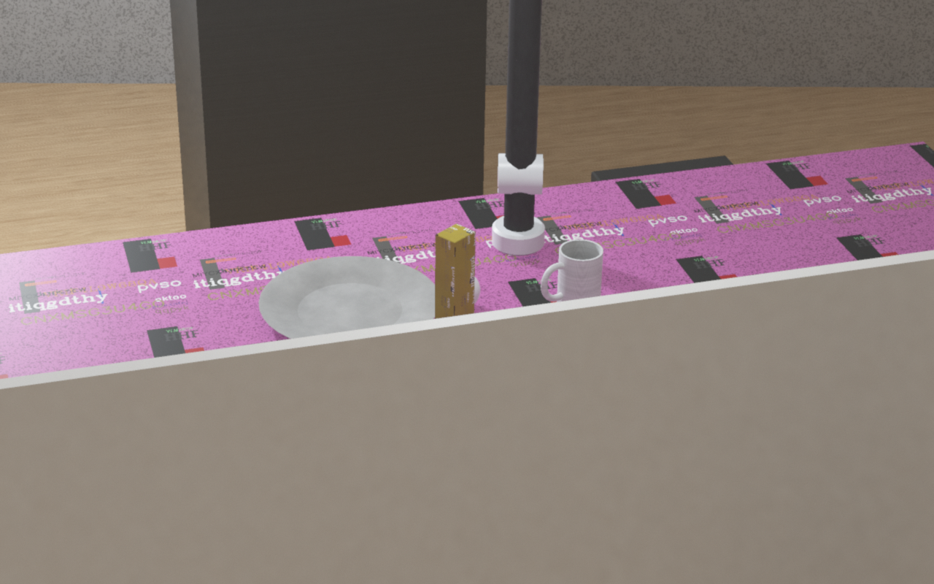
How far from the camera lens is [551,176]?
16.975 feet

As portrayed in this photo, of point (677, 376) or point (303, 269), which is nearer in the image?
point (677, 376)

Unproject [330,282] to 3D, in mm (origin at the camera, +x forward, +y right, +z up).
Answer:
(2852, -206, 15)

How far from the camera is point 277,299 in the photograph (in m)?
2.790

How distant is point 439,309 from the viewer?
105.18 inches

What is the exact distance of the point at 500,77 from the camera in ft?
18.640

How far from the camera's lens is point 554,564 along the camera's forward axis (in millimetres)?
2374

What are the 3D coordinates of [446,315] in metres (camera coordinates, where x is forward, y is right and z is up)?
(2.666, -0.028, -0.034)

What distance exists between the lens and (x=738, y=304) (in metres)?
2.251

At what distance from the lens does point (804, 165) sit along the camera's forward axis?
323.1 centimetres

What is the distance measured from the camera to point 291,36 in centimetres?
395.6

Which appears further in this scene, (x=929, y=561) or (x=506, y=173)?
(x=506, y=173)

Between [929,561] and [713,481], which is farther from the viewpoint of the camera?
[929,561]

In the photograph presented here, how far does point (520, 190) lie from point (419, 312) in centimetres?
27.2

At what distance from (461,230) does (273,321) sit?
318mm

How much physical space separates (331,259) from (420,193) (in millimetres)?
1362

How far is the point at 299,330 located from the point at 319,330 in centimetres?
3.2
